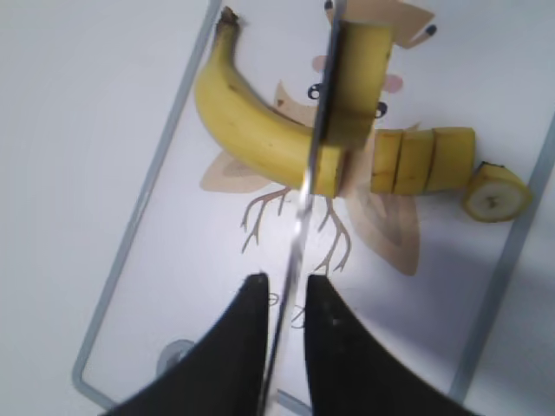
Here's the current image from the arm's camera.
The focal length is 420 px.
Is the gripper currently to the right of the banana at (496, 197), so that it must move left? No.
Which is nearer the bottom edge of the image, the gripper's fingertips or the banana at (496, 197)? The gripper's fingertips.
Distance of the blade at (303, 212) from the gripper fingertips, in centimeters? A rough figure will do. 13 centimeters.
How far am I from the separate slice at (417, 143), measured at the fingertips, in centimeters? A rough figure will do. 12 centimeters.
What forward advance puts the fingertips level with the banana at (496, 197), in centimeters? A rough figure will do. 10 centimeters.
